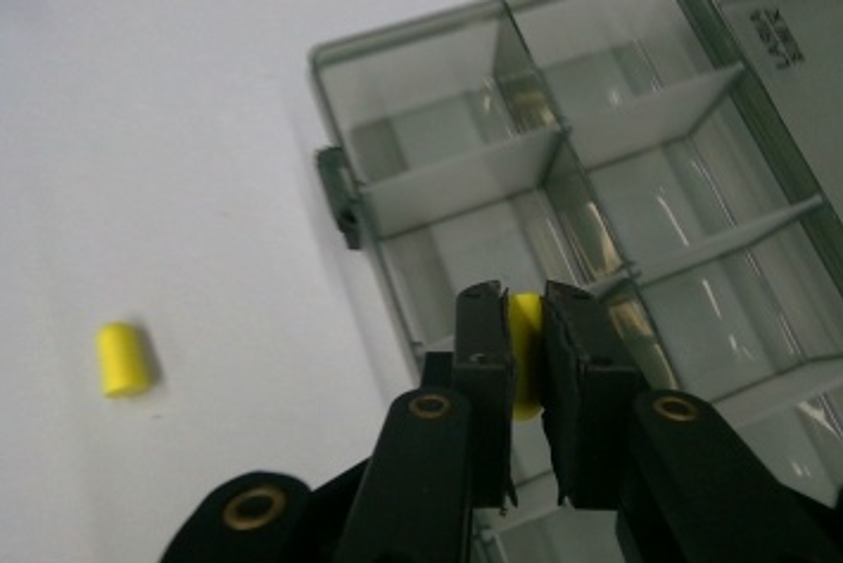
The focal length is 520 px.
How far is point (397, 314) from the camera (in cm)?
13.8
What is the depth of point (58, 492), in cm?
16.5
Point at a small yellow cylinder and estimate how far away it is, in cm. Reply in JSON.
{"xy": [119, 343], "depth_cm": 16.7}
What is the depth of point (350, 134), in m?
0.20
